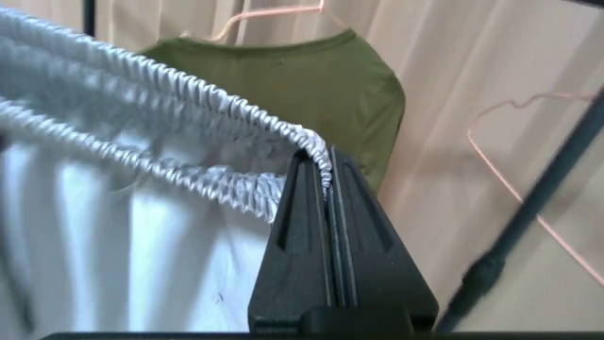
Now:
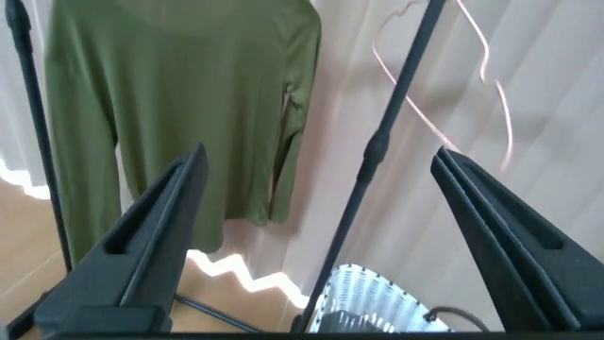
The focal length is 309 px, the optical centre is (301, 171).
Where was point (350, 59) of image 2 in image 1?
[428, 142]
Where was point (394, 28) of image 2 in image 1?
[486, 114]
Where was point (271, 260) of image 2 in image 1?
out of view
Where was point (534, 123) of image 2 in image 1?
out of view
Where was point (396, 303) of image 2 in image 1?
out of view
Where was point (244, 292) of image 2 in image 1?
out of view
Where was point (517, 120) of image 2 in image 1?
out of view
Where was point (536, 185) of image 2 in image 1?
out of view
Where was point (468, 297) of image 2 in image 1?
out of view
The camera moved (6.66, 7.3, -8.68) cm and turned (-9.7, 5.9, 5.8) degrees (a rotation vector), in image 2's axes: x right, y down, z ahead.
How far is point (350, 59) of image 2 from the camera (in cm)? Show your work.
In image 1: (428, 142)
Lens distortion: small
With the camera's turn undone = (428, 142) rotated by (9.7, -5.9, -5.8) degrees = (390, 79)
Parallax in x = 390 - 350 = 40 px
Pixels from centre = 390 - 301 = 89 px
Depth = (focal length * move right - pixels from centre * move ahead) / parallax = (309 * 6.66 - 89 * (-8.68)) / 40 = (2057.94 - (-772.52)) / 40 = 2830.46 / 40 = 70.8 cm
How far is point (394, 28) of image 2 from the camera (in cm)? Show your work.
In image 1: (486, 114)
Lens distortion: small
With the camera's turn undone = (486, 114) rotated by (9.7, -5.9, -5.8) degrees = (444, 45)
Parallax in x = 444 - 394 = 50 px
Pixels from centre = 444 - 301 = 143 px
Depth = (focal length * move right - pixels from centre * move ahead) / parallax = (309 * 6.66 - 143 * (-8.68)) / 50 = (2057.94 - (-1241.24)) / 50 = 3299.18 / 50 = 66.0 cm
